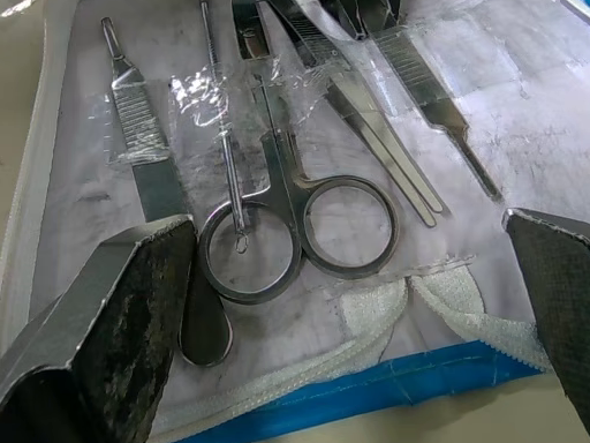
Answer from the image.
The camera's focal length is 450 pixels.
**Is the surface at (182, 44) nearer to the point the photo was taken from than the thin probe @ (226, 145)? Reply YES or NO.**
NO

**How much distance separates the camera from the surface at (368, 202) (cm)?**
That's 11.0 cm.

**Of the surface at (55, 284) and the surface at (258, 34), is the latter farther from the camera? Reply YES or NO.**
YES

**What's farther from the viewpoint: the surface at (310, 261) or the surface at (315, 1)?**
The surface at (315, 1) lies farther out.

